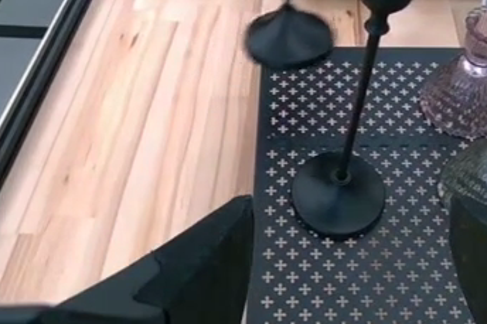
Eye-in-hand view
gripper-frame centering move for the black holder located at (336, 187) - right 0.005 metres / down 0.088 metres
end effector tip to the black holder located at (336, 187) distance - 0.218 metres
